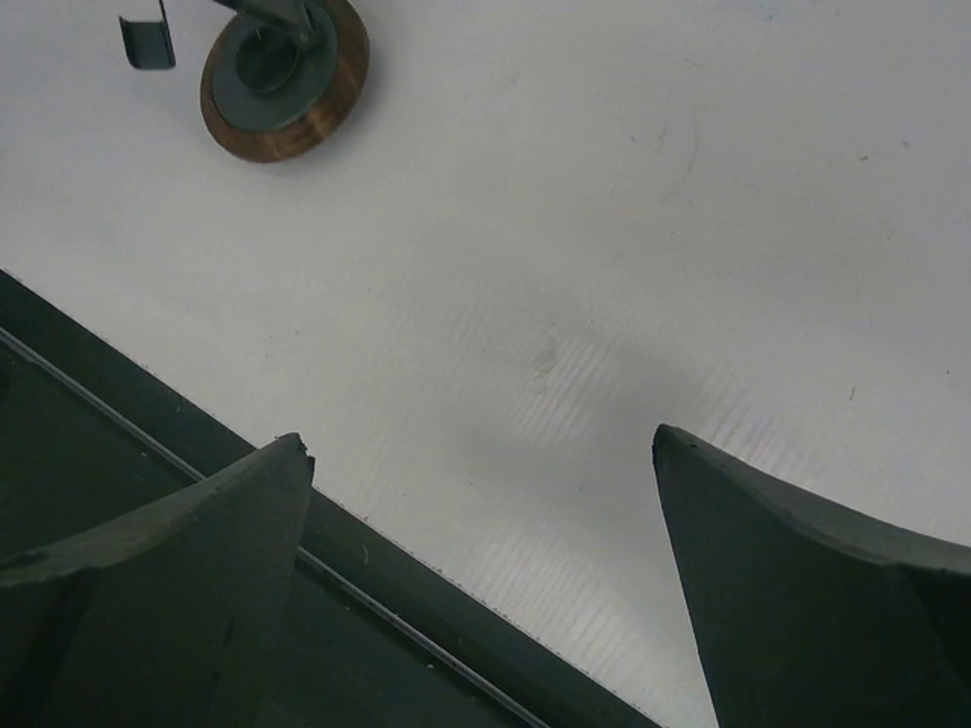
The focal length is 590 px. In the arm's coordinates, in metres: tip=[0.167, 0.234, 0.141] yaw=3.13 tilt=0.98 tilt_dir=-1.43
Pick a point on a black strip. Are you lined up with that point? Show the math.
Black strip: pixel (474, 636)
Going straight down, the gripper lands at: (546, 432)
Error right in the image ≈ -0.036 m
Error up in the image ≈ -0.096 m
Image right, in the arm's axes = (cos(yaw), sin(yaw)) = (cos(3.13), sin(3.13)) = (-1.000, 0.012)
Image up, in the arm's axes = (-sin(yaw), cos(yaw)) = (-0.012, -1.000)
Move = error right × image right + error up × image up = -0.036 × (-1.000, 0.012) + (-0.096) × (-0.012, -1.000) = (0.037, 0.096) m
Goal = tip + move = (0.167, 0.234) + (0.037, 0.096) = (0.204, 0.330) m
Length of the move = √(0.037² + 0.096²) = 0.103 m
Lined up (within 0.02 m)? 0.103 ≥ 0.02, so no
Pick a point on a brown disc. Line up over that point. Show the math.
Brown disc: pixel (301, 135)
Going straight down, the gripper lands at: (546, 432)
Error right in the image ≈ -0.114 m
Error up in the image ≈ 0.141 m
Image right, in the arm's axes = (cos(yaw), sin(yaw)) = (cos(3.13), sin(3.13)) = (-1.000, 0.012)
Image up, in the arm's axes = (-sin(yaw), cos(yaw)) = (-0.012, -1.000)
Move = error right × image right + error up × image up = -0.114 × (-1.000, 0.012) + 0.141 × (-0.012, -1.000) = (0.112, -0.142) m
Goal = tip + move = (0.167, 0.234) + (0.112, -0.142) = (0.279, 0.092) m
Length of the move = √(0.112² + (-0.142)²) = 0.181 m
Lined up to begin with (within 0.02 m)? 0.181 ≥ 0.02, so no
